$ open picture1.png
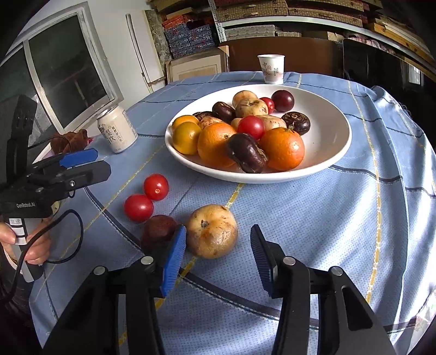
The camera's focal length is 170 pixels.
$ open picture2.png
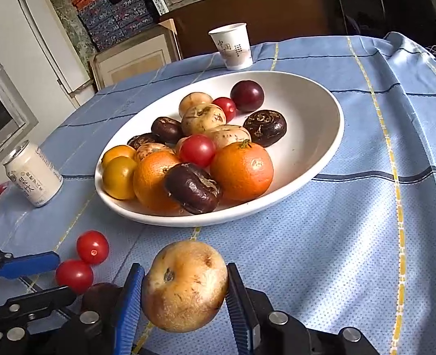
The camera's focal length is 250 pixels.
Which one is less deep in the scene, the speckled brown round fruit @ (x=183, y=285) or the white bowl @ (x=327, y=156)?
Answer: speckled brown round fruit
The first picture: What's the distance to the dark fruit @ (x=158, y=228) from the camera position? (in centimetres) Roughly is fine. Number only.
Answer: 12
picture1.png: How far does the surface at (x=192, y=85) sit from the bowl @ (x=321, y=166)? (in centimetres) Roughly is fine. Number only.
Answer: 55
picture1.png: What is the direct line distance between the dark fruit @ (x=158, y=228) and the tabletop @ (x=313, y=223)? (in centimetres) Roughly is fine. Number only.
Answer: 13
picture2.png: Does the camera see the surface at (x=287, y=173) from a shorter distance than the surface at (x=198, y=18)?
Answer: yep
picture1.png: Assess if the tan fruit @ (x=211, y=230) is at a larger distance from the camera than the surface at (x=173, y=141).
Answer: nope
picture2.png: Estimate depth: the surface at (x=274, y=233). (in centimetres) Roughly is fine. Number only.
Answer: 17
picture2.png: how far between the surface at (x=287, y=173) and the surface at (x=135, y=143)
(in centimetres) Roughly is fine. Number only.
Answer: 17
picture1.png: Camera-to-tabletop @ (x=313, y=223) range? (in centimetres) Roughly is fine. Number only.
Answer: 13
